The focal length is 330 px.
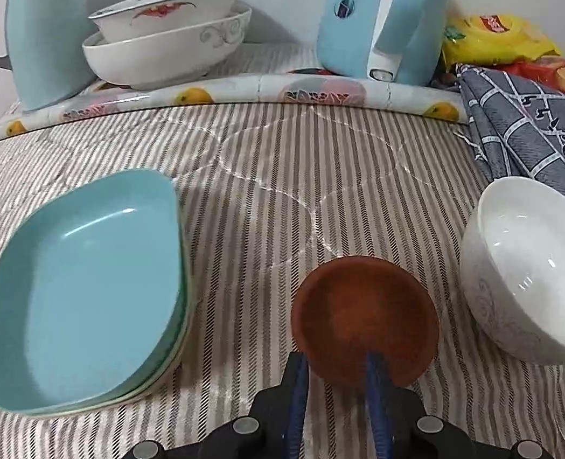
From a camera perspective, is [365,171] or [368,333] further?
[365,171]

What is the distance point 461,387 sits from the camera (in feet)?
0.493

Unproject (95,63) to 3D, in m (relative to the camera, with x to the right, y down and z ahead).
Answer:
(-0.201, -0.178, 0.276)

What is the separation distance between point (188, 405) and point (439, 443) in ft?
0.426

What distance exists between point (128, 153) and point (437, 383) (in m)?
0.294

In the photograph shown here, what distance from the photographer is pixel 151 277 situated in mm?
181

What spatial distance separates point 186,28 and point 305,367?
0.295 meters

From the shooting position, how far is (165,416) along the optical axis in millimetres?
143

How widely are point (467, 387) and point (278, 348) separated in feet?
0.362

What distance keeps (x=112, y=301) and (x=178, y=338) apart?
0.233ft

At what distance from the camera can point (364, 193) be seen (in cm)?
24.0

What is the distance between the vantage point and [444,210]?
0.233 metres

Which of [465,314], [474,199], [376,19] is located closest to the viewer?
[465,314]

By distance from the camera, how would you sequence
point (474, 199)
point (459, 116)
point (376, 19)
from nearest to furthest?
point (474, 199), point (376, 19), point (459, 116)

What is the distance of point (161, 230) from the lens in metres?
0.193

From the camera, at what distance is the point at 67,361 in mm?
151

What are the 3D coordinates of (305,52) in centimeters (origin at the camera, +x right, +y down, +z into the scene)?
(2.1, -24.3, 40.8)

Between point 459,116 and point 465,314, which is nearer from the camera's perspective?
point 465,314

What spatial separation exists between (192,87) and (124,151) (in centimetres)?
8.9

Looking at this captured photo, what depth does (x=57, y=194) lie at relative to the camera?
24.4 cm

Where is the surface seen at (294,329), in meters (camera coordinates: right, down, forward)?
(0.005, 0.045, 0.146)

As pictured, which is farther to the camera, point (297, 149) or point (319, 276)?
point (297, 149)

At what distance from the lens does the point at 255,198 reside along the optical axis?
233mm
